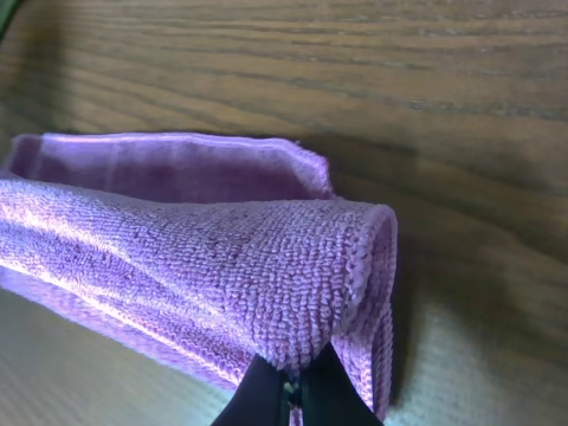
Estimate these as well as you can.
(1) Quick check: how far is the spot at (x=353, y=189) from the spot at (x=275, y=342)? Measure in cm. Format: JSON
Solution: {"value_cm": 9.4}
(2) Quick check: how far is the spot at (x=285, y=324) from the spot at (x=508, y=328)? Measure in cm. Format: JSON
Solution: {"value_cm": 8.7}
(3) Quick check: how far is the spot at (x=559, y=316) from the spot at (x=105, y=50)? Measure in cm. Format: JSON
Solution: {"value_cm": 29.2}
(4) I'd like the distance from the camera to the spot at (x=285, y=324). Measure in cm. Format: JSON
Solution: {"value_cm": 8.2}
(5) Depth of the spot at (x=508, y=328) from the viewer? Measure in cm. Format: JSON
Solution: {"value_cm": 12.6}
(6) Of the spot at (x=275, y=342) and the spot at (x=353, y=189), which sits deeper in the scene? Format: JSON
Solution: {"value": "spot at (x=353, y=189)"}
